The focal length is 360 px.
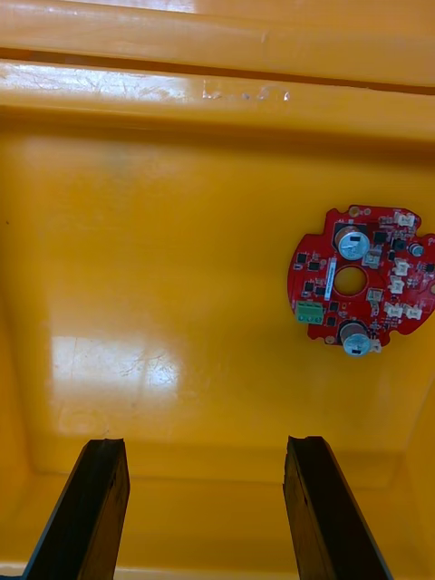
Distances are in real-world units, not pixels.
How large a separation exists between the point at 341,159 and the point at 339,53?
79 mm

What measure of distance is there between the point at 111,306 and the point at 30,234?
6.6 cm

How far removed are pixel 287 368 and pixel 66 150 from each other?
0.196 metres

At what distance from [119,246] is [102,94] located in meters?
0.100

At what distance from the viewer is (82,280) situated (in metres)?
0.225

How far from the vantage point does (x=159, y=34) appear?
12.1 centimetres

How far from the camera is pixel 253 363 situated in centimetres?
24.9

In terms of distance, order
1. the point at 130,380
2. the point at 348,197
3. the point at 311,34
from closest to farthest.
the point at 311,34
the point at 348,197
the point at 130,380

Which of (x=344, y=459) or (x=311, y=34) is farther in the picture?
(x=344, y=459)

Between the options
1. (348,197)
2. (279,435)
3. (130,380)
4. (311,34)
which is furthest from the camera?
(279,435)

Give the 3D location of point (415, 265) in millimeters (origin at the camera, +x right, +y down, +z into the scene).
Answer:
(120, -9, 205)

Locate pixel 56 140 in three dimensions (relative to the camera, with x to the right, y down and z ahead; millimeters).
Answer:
(-83, -77, 192)

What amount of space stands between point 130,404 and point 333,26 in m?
0.264

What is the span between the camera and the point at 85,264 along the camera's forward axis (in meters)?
0.220

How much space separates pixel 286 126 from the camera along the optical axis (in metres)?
0.133

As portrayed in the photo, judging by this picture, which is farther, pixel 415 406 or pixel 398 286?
pixel 415 406

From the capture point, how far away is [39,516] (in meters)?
0.264

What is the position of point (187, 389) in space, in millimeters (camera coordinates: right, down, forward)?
(-16, 78, 258)

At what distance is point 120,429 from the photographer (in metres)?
0.273

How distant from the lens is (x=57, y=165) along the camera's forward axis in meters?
0.197

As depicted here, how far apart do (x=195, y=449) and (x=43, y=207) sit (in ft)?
0.687

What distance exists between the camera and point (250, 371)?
251 millimetres

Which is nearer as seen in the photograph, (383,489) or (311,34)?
(311,34)
